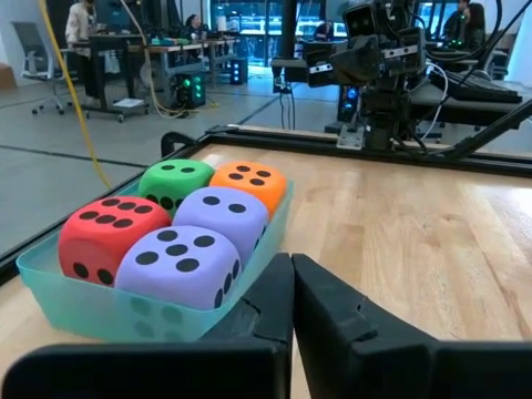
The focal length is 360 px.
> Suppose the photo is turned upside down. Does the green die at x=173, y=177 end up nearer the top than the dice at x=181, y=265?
no
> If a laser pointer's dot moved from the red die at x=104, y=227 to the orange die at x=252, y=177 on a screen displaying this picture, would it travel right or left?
right
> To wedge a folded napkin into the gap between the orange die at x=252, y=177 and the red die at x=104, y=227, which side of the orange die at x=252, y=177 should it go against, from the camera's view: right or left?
left
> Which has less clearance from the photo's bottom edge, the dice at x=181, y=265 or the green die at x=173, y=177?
the dice
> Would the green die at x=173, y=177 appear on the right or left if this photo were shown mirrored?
right
